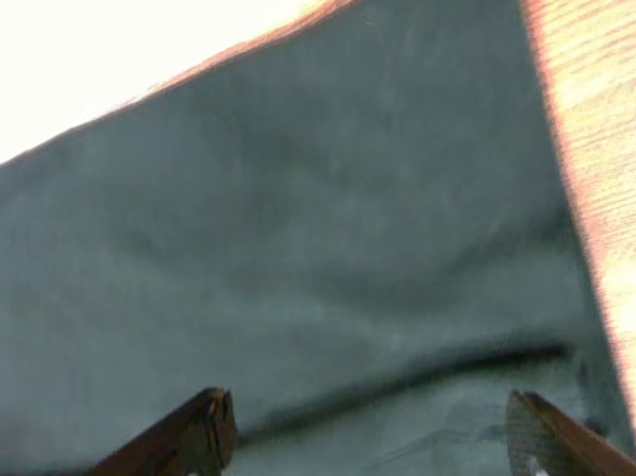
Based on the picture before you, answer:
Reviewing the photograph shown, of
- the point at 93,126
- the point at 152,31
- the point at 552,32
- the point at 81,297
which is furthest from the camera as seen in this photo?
the point at 81,297

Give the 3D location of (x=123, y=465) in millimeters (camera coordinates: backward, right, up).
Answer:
(-64, -25, -30)

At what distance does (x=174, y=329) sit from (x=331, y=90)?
0.449ft

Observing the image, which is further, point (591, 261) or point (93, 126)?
point (93, 126)

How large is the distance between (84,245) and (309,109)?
13.4 cm

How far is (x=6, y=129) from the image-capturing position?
0.790 feet

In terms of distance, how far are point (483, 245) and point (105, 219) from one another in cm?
17.5

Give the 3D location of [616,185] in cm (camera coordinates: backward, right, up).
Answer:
(-15.6, 10.6, 1.9)

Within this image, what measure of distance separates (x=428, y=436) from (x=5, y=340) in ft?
0.770

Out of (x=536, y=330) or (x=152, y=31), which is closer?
(x=536, y=330)

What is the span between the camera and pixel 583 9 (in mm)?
147

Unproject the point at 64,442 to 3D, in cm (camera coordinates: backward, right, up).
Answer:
(-28.2, -14.3, -11.6)

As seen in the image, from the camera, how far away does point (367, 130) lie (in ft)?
0.598

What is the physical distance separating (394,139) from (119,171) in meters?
0.128

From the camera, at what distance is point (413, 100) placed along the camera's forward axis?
0.174 meters

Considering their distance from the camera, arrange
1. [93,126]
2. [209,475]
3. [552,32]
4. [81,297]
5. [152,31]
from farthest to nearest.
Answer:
[81,297], [93,126], [152,31], [552,32], [209,475]

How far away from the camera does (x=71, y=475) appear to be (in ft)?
0.942

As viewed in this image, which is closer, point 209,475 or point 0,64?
point 209,475

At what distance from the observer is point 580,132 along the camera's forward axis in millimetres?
156

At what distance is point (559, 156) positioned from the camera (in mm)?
160

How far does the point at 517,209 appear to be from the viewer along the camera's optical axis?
16.9 cm

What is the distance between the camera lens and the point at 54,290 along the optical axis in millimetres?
257

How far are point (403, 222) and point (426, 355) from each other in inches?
2.30
